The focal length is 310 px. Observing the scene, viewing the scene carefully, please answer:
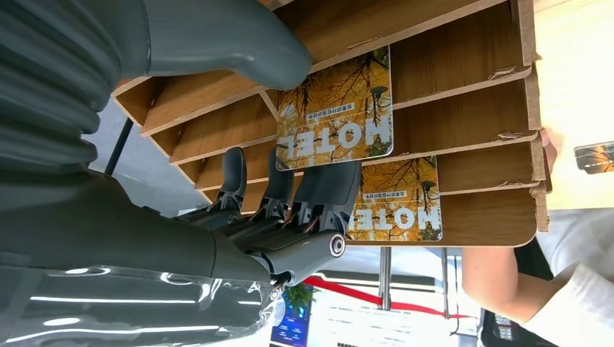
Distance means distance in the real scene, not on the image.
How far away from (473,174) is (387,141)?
0.038m

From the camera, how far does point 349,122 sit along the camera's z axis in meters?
0.092

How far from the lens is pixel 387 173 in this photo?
0.113 m

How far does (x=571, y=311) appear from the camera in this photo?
0.978 feet

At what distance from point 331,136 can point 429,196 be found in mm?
40

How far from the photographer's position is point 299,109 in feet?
0.339

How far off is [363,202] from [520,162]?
0.052 meters

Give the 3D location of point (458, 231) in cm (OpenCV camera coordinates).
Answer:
(5.6, 2.0, 11.4)

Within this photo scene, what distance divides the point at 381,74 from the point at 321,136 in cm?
2.5

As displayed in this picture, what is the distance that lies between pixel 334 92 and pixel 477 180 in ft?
0.176

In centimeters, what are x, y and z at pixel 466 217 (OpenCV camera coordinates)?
(5.9, 1.5, 11.4)

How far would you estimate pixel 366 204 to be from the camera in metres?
0.117

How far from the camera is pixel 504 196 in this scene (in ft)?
0.359

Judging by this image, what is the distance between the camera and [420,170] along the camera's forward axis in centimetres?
10.7

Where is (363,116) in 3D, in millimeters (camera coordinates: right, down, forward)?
(16, -18, 89)

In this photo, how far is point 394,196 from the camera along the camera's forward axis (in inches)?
4.37

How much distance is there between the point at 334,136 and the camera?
94 millimetres
